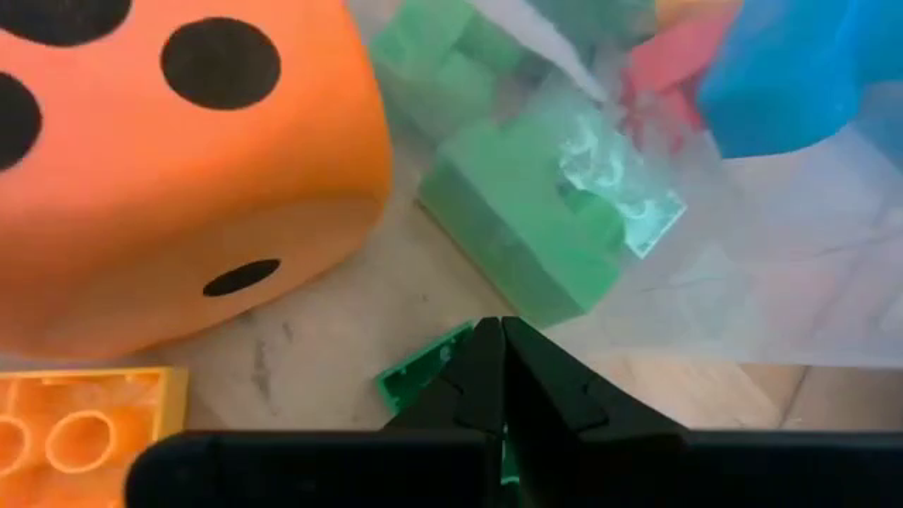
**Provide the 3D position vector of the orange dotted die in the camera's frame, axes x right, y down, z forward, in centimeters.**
(-3.7, -1.3, 6.6)

